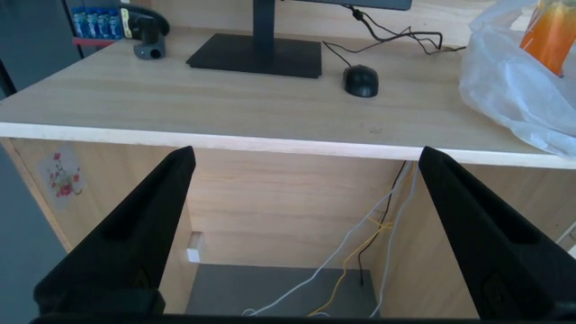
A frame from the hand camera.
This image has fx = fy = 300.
Working rightmost-first in the camera view, which should be grasped before the other, the bottle at 551,32 or the mouse? the bottle
Seen from the camera, does reaching the bottle at 551,32 from its right put the hand between the mouse and the bottle at 551,32? no
